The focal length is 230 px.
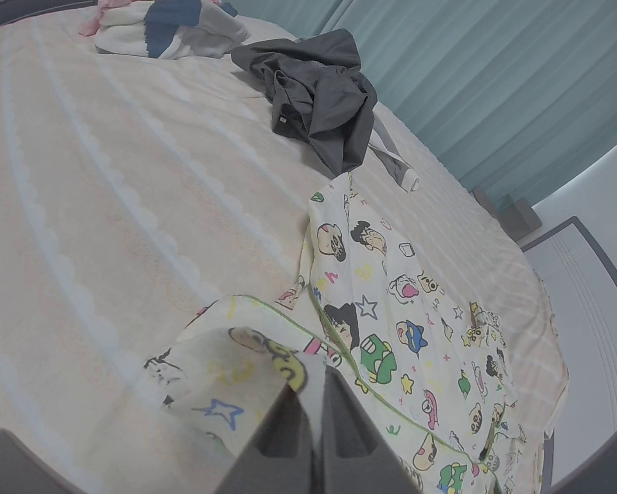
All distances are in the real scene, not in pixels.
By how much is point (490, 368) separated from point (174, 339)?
469 mm

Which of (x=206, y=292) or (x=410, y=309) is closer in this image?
(x=206, y=292)

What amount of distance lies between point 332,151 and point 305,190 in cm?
7.4

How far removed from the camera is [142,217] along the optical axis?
0.167m

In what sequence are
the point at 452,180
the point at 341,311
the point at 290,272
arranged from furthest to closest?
the point at 452,180, the point at 290,272, the point at 341,311

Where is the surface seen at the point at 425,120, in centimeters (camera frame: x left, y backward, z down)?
(-69.4, -115.4, -76.2)

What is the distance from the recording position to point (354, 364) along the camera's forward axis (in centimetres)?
18.1

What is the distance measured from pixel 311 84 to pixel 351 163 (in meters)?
0.139

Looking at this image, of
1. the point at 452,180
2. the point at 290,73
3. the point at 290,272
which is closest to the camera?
the point at 290,272

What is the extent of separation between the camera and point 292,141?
1.137 ft

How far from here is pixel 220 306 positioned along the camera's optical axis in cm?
15.8

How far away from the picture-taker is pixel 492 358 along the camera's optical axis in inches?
12.51

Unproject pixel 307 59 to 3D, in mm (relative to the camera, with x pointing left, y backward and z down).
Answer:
(4, -346, -345)

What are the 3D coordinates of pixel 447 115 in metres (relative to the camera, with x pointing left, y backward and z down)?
(-0.810, -1.081, -0.776)

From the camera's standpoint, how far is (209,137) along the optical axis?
0.254 meters

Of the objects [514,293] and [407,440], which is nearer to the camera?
[407,440]

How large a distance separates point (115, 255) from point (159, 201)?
0.063 meters

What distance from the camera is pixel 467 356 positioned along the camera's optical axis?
11.19 inches

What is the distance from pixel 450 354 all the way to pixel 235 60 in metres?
0.601

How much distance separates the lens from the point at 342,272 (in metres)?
0.207

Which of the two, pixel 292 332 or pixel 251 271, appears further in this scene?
pixel 251 271

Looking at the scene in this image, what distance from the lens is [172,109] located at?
0.245 meters

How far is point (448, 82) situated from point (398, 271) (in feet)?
4.374
